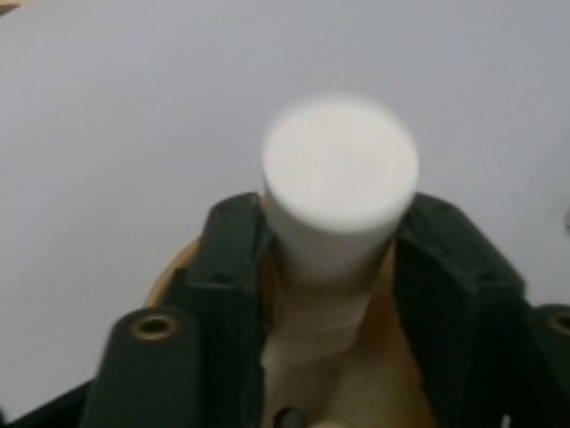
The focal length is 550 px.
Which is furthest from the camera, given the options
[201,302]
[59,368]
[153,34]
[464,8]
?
[464,8]

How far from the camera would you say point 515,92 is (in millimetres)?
254

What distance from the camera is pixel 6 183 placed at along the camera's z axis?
8.20 inches

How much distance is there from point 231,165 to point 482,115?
0.11 metres

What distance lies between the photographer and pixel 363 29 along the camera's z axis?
0.886 feet

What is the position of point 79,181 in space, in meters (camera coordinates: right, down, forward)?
(-0.080, -0.013, 0.212)

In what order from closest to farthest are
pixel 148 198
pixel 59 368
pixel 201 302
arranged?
pixel 201 302 → pixel 59 368 → pixel 148 198

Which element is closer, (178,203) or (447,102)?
(178,203)

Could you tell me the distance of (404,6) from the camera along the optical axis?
281mm

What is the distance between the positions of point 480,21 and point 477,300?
0.808ft

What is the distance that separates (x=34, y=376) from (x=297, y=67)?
0.17m

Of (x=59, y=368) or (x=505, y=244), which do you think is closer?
(x=59, y=368)

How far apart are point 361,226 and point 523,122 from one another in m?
0.20

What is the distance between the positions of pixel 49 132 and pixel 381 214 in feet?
0.61

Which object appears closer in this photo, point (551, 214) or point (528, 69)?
point (551, 214)

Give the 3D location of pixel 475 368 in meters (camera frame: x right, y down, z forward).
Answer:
(0.025, 0.020, 0.072)

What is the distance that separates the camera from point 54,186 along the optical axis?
0.687 feet

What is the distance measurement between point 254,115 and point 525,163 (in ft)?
0.38

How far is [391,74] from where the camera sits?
254 millimetres

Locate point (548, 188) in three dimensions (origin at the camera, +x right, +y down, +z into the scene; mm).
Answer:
(107, -10, 226)

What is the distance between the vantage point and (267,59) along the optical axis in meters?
0.25

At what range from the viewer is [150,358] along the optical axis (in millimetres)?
63

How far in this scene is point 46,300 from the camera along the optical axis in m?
0.19
